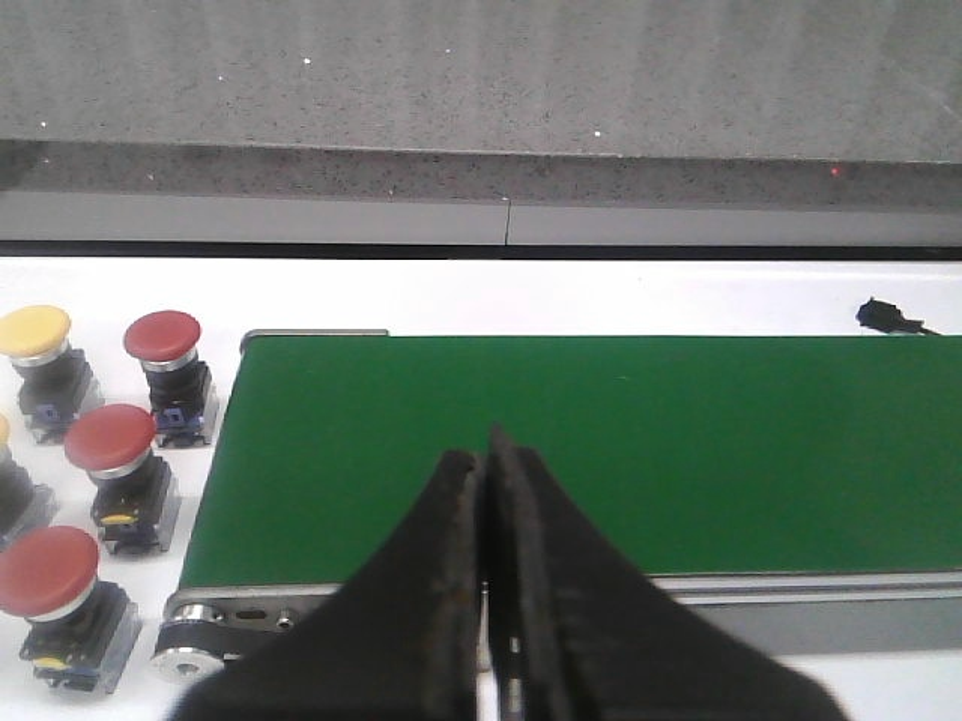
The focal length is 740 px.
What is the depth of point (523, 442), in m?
0.36
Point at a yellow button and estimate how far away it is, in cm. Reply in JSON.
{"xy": [35, 329], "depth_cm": 39.1}
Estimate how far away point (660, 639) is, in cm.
6.5
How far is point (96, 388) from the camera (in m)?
0.44
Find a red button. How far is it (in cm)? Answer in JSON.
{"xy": [48, 567], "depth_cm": 29.3}
